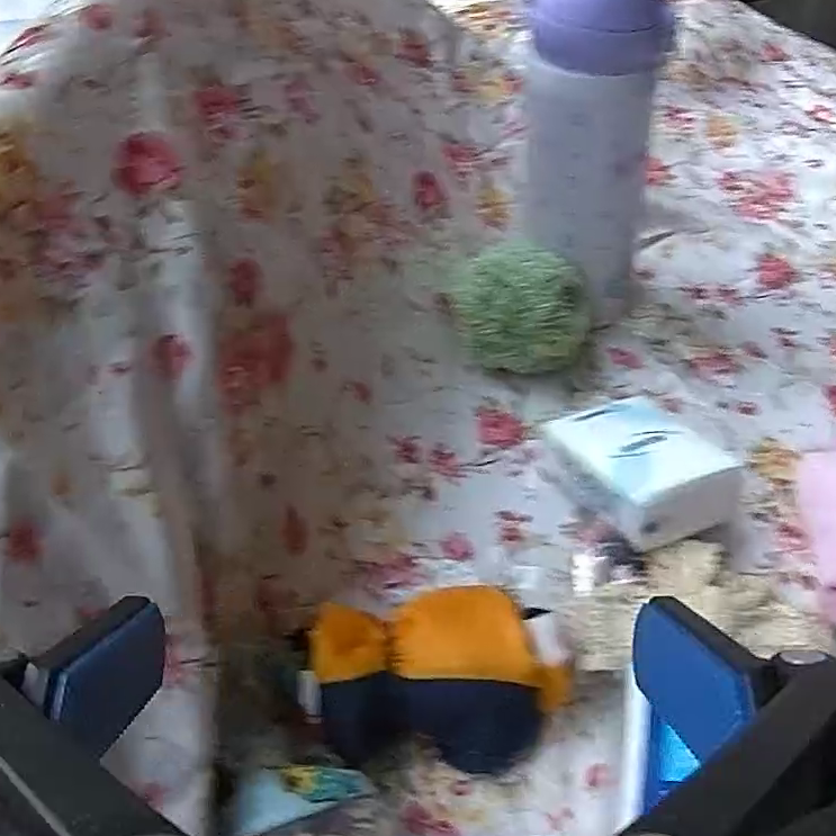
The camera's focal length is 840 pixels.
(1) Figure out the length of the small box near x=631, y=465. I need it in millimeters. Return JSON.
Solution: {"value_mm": 78}
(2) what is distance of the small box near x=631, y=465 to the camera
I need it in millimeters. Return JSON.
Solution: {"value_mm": 309}
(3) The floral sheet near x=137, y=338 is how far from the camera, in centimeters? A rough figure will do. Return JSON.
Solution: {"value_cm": 23}
